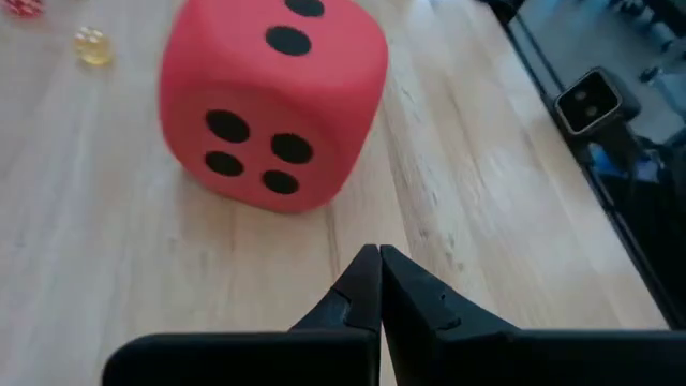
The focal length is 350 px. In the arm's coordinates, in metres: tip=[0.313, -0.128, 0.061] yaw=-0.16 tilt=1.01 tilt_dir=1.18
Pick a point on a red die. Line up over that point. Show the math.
Red die: at (274, 63)
Going straight down, the gripper lands at: (319, 314)
Offset right in the picture ≈ -0.043 m
Offset up in the picture ≈ 0.056 m
Picture right, in the arm's axes = (cos(yaw), sin(yaw)) = (cos(-0.16), sin(-0.16)) = (0.987, -0.159)
Picture up, in the arm's axes = (-sin(yaw), cos(yaw)) = (0.159, 0.987)
Move = offset right × picture right + offset up × picture up = -0.043 × (0.987, -0.159) + 0.056 × (0.159, 0.987) = (-0.034, 0.062) m
Target = tip + move = (0.313, -0.128) + (-0.034, 0.062) = (0.279, -0.066) m
Length of the move = √((-0.034)² + 0.062²) = 0.071 m
Lined up before the move (within 0.02 m)? 0.071 ≥ 0.02, so no
